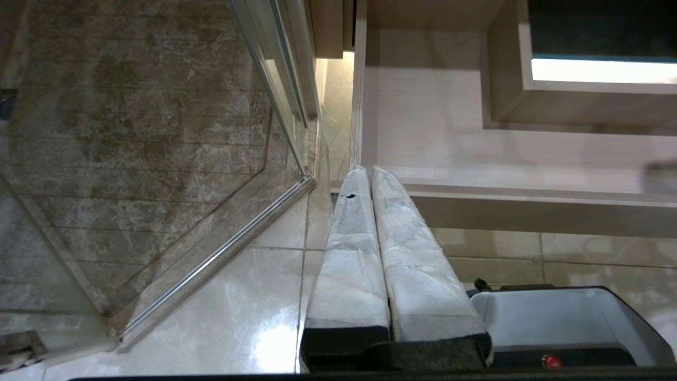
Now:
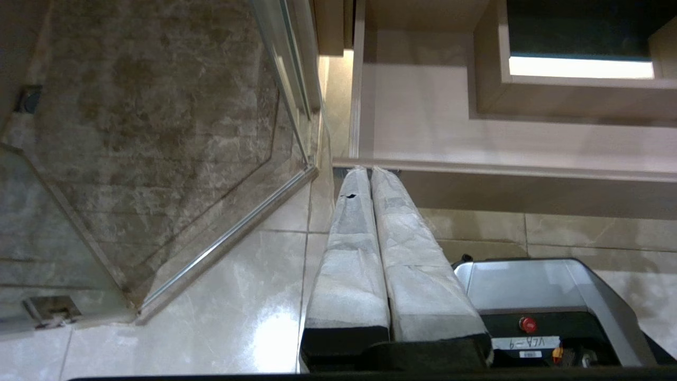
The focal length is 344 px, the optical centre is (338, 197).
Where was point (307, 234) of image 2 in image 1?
[304, 251]
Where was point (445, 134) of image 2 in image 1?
[457, 146]
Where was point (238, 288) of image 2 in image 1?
[229, 311]
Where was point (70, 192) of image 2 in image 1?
[47, 206]
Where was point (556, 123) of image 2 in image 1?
[580, 133]
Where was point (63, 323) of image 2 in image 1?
[27, 363]
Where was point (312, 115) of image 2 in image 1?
[309, 122]
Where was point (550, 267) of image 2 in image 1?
[575, 297]
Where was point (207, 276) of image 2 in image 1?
[195, 298]
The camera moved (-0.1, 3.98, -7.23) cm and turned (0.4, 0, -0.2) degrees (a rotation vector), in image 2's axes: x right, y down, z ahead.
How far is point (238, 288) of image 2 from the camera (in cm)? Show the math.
In image 1: (229, 311)
Lens distortion: small
With the camera's turn undone = (229, 311) rotated by (-0.4, 0, 0.2) degrees = (228, 313)
Parallax in y = 313 - 288 = 25 px
Pixels from centre = 313 - 197 = 116 px
Depth = (focal length * move down - pixels from centre * move ahead) / parallax = (344 * 3.98 - 116 * (-7.23)) / 25 = (1369.12 - (-838.68)) / 25 = 2207.8 / 25 = 88.3 cm
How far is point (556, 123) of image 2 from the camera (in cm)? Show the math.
In image 1: (580, 133)
Lens distortion: small
With the camera's turn undone = (580, 133) rotated by (-0.4, 0, 0.2) degrees = (580, 136)
Parallax in x = 580 - 556 = 24 px
Pixels from centre = 580 - 338 = 242 px
Depth = (focal length * move right - pixels from centre * move ahead) / parallax = (344 * (-0.1) - 242 * (-7.23)) / 24 = (-34.4 - (-1749.66)) / 24 = 1715.26 / 24 = 71.5 cm
